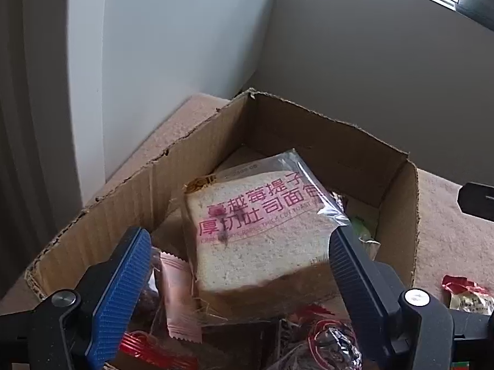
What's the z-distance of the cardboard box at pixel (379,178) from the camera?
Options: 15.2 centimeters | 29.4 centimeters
29.4 centimeters
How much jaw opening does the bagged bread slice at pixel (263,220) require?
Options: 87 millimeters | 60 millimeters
87 millimeters
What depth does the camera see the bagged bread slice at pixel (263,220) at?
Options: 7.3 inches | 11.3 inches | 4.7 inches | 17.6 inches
7.3 inches
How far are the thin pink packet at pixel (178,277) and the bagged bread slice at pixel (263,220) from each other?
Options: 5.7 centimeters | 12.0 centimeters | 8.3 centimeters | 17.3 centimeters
5.7 centimeters
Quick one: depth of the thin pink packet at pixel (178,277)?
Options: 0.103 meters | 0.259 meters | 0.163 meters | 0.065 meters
0.163 meters
